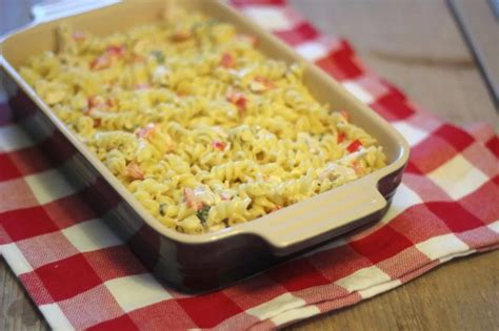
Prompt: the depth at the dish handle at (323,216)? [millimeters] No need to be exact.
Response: Roughly 873 mm from the viewpoint.

